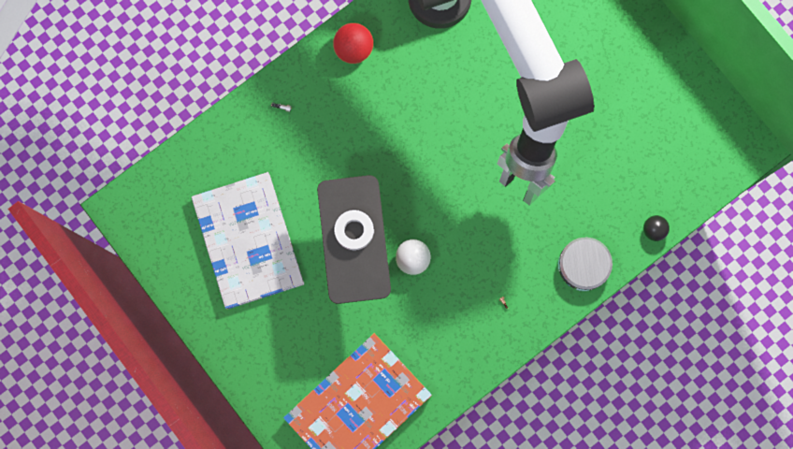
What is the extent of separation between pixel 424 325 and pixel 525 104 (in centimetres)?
44.1

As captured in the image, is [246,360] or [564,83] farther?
[246,360]

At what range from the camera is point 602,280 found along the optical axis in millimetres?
2074

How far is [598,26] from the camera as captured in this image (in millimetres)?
2172

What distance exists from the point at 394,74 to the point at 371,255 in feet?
1.142

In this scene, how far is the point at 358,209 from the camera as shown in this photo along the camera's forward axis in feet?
6.566

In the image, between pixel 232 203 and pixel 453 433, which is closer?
pixel 232 203

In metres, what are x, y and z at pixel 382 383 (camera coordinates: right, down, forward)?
(-0.023, 0.256, 2.056)

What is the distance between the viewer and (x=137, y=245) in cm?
212.0

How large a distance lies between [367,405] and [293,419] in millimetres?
120

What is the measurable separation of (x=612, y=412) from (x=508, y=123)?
931 mm

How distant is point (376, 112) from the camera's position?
7.059ft

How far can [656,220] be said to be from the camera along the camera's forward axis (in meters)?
2.083

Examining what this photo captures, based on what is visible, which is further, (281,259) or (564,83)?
(281,259)

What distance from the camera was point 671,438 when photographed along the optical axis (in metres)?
2.807

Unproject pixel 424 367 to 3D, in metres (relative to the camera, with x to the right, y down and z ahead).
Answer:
(0.045, 0.232, 2.090)

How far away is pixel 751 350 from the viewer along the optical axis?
9.300 feet

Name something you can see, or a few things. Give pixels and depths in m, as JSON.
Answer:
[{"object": "ball", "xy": [353, 43], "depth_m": 2.101}]
